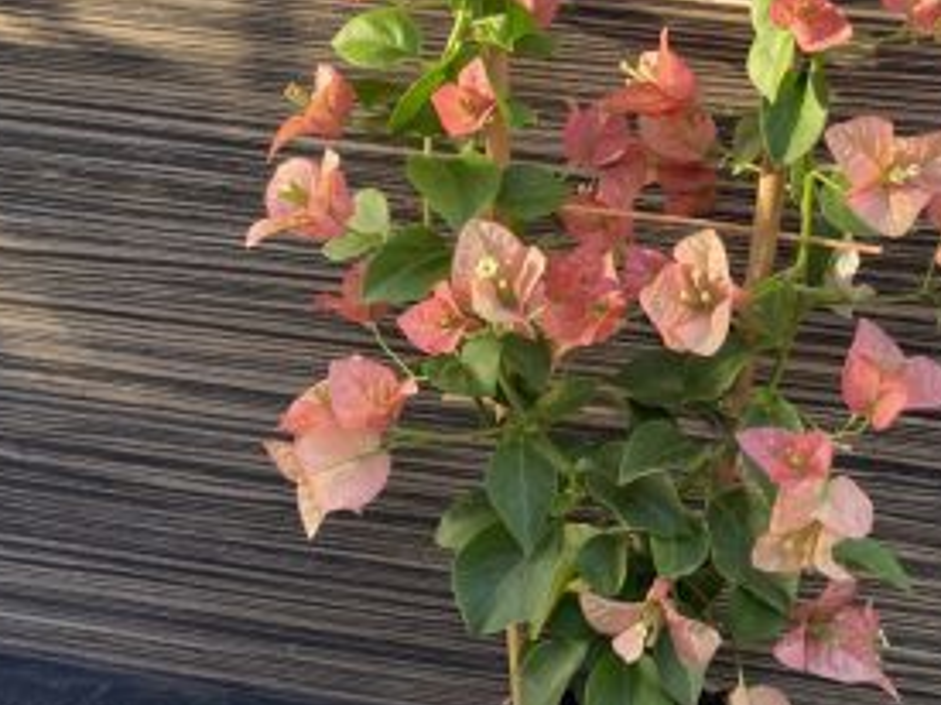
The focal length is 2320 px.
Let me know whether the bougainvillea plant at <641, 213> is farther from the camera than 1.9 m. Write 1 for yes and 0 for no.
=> 0
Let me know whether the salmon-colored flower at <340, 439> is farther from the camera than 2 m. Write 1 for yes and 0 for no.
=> 0
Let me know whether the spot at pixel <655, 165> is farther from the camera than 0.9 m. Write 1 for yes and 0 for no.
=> 1
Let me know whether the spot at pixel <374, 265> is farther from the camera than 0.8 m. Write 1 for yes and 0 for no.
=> 1
